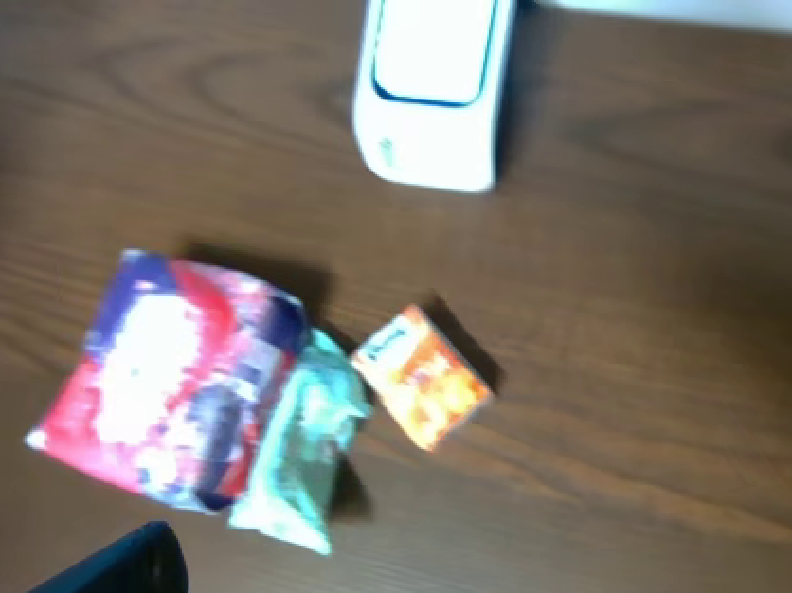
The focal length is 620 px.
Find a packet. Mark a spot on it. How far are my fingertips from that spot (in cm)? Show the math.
Where the fingertips would meet: pixel (472, 564), depth ~ 9.5 cm
Packet: pixel (158, 417), depth ~ 33.5 cm
Ahead = object depth - fingertip depth = 33.5 - 9.5 = 24.0 cm
Right of the fingertips ~ -17.2 cm
Down from the fingertips ~ 0.9 cm
Total distance = sqrt(ahead**2 + right**2 + down**2) = sqrt(24.0**2 + (-17.2)**2 + 0.9**2) = 29.5 cm
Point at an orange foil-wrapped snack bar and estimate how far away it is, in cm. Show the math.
Location: (431, 389)
Edge pixels: (379, 332), (458, 423)
Size in the image = sqrt((458 - 379)**2 + (423 - 332)**2) = 121 px
Real size ~ 7.4 cm
Distance from the camera = focal length * real size / size in the image = 620 * 7.4 / 121 = 37.9 cm
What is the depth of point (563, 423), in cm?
37.4
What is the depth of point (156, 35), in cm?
49.5
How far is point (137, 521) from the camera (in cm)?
38.8
